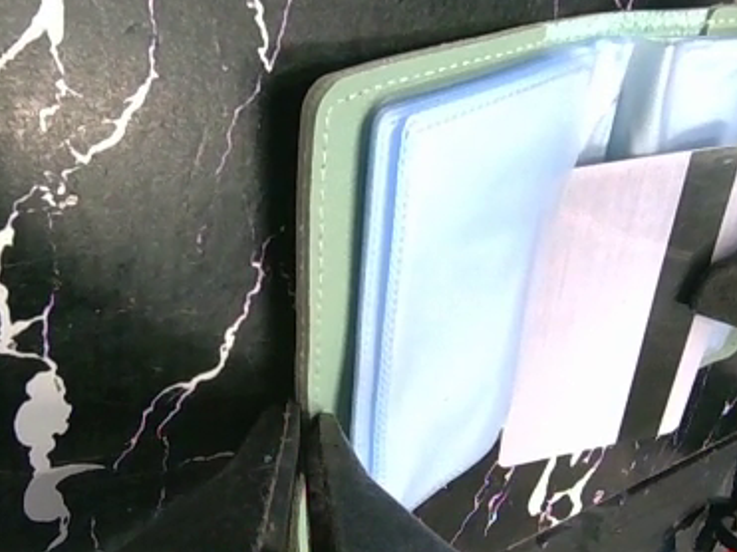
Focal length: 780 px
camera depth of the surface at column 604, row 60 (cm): 15.3
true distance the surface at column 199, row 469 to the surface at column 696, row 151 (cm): 12.0
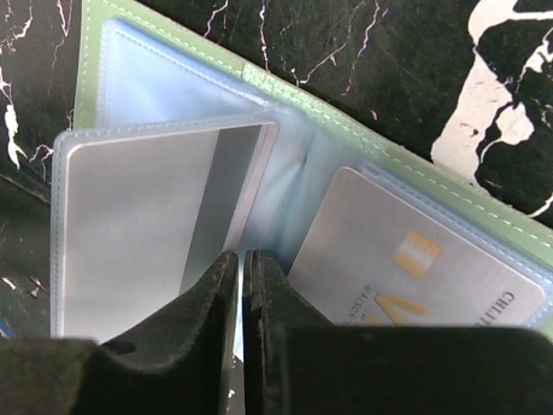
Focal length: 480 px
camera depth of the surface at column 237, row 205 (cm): 13.3
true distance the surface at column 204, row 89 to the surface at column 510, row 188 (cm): 8.2
